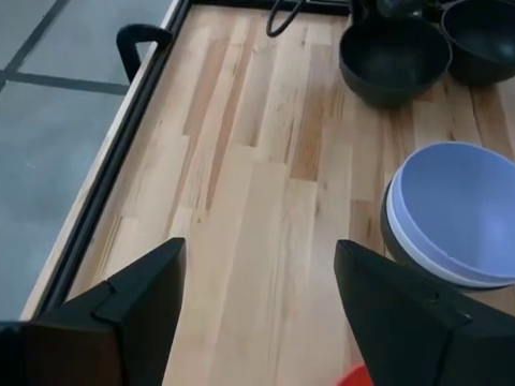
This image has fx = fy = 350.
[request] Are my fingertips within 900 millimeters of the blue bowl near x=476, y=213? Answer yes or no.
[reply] yes
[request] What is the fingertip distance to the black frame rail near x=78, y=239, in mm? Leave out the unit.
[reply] 385
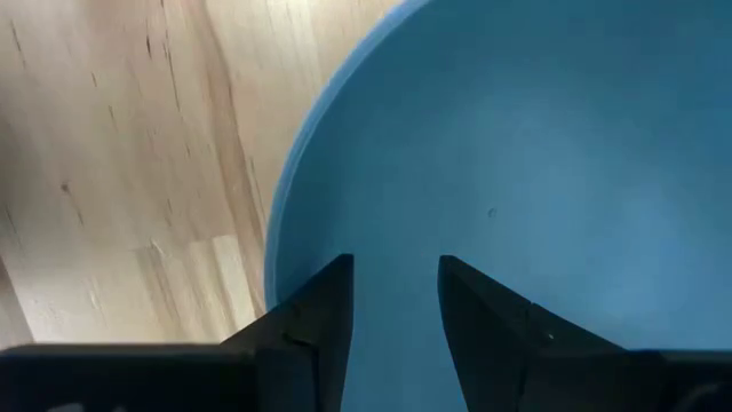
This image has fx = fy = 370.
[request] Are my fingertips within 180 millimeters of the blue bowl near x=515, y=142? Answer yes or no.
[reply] yes
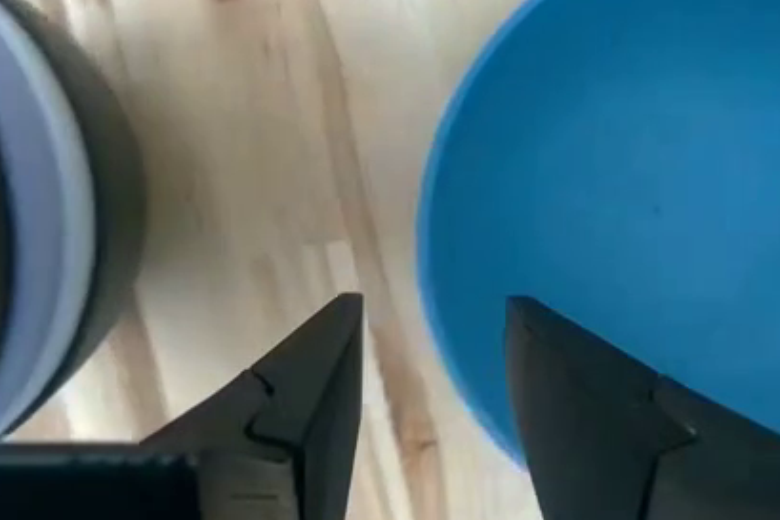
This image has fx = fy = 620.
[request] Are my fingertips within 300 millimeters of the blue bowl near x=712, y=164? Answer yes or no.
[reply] yes
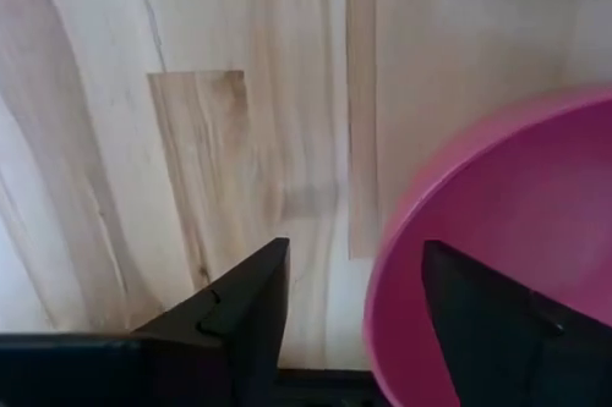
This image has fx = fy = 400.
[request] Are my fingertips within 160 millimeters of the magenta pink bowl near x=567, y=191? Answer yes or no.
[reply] yes
